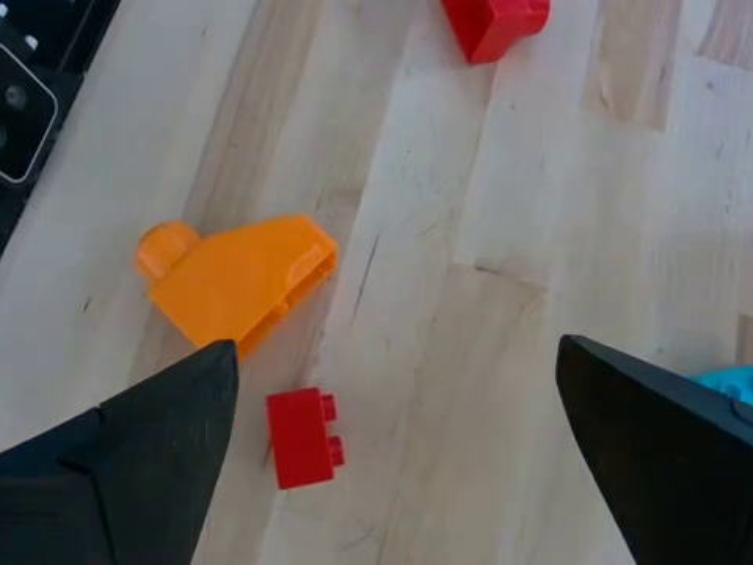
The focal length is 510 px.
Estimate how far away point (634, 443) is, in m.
0.082
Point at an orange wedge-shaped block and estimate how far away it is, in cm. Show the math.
Location: (232, 277)
Opposite edges: (171, 319), (275, 218)
Size in the image = sqrt((275 - 171)^2 + (319 - 218)^2) = 145 px
Actual size ≈ 5.3 cm
Depth = focal length * actual size / size in the image = 510 * 5.3 / 145 = 18.6 cm
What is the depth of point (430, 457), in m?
0.207
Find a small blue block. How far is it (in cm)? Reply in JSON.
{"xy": [749, 383], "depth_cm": 20.0}
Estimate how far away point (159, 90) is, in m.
0.241
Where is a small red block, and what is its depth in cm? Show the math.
Location: (298, 408)
Opposite edges: (298, 391), (313, 483)
Size in the image = sqrt((313 - 298)^2 + (483 - 391)^2) = 93 px
Actual size ≈ 3.1 cm
Depth = focal length * actual size / size in the image = 510 * 3.1 / 93 = 17.0 cm
